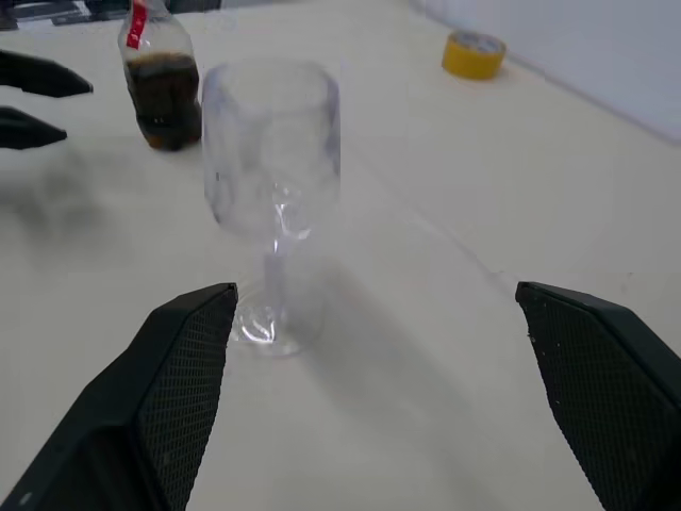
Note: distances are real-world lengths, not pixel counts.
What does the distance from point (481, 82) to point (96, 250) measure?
557 millimetres

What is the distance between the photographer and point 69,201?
34.3cm

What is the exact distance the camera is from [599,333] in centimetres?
7.2

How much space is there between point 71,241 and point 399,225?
0.260 meters

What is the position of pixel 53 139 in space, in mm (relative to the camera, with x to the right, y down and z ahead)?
(-219, -90, 326)

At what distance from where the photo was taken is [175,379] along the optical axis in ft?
0.217

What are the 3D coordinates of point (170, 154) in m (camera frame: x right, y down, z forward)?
(-0.159, -0.097, 0.408)

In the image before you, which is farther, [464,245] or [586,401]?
[464,245]

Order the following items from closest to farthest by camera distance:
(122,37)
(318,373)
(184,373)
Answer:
(184,373) → (318,373) → (122,37)

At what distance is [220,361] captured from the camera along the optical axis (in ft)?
0.300

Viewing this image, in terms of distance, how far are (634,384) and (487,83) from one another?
0.640 m

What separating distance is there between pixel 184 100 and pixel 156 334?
1.238 ft

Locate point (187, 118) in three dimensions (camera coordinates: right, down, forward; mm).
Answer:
(-142, -132, 405)

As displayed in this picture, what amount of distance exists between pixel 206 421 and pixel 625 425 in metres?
0.072

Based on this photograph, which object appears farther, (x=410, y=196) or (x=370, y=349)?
(x=410, y=196)

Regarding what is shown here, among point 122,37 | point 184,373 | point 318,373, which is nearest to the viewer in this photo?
point 184,373

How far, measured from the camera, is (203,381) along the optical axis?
0.258ft

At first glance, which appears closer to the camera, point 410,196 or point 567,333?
point 567,333

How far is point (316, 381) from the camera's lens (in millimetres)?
256

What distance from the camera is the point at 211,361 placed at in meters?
0.084

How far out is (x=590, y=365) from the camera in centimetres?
7.4

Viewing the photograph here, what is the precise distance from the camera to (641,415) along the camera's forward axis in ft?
0.203
